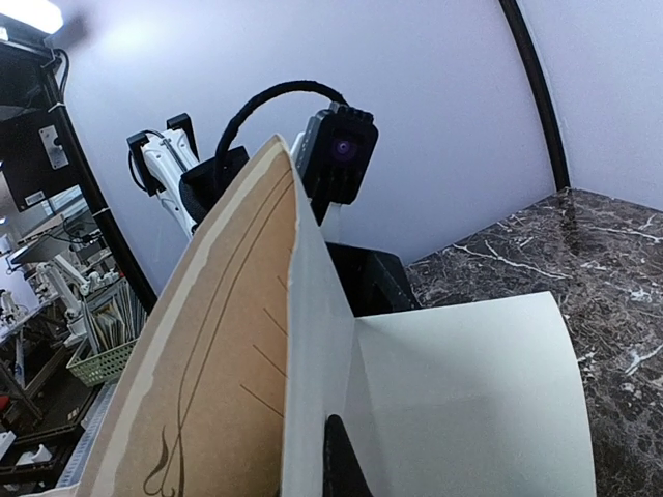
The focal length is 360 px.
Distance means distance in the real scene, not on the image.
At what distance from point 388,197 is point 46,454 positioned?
2.982 feet

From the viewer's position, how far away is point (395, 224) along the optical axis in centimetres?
73.4

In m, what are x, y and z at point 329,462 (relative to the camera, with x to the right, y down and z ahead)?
(0.002, 0.047, 0.069)

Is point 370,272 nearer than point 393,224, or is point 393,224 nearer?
point 370,272

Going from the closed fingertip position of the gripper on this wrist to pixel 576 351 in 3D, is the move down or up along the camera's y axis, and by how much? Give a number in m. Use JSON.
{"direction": "down", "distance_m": 0.066}

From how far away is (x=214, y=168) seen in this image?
23.5 cm

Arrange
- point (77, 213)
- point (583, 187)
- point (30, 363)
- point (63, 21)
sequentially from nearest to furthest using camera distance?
point (63, 21) < point (583, 187) < point (77, 213) < point (30, 363)

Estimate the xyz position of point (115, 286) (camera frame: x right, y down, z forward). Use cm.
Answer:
(-62.1, 11.1, 94.4)

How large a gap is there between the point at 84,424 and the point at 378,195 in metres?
0.803

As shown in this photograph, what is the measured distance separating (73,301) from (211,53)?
1.021 meters

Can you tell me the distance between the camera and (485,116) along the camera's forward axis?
0.696 m

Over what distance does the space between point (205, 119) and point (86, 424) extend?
685 millimetres

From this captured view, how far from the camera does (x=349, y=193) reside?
19.9 cm

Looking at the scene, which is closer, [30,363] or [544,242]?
[544,242]

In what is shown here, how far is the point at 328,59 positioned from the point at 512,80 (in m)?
0.432

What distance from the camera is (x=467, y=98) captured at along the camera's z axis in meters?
0.681

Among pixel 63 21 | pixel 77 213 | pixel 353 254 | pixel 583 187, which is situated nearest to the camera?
pixel 353 254

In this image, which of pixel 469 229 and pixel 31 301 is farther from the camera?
pixel 31 301

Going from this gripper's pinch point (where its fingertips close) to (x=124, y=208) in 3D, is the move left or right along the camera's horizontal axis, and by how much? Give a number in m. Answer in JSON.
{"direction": "left", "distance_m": 0.409}

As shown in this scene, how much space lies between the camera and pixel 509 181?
0.743 metres

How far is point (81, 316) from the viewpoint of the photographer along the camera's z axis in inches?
42.15

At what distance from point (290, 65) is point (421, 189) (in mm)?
367

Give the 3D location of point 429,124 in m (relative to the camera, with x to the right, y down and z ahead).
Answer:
(0.224, -0.260, 0.687)

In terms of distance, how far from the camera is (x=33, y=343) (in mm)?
2916

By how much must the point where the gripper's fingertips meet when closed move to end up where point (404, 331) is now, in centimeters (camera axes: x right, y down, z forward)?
(3.3, -1.9, 4.6)

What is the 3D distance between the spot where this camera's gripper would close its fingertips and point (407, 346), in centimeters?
5.5

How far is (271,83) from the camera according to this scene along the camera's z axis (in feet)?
2.060
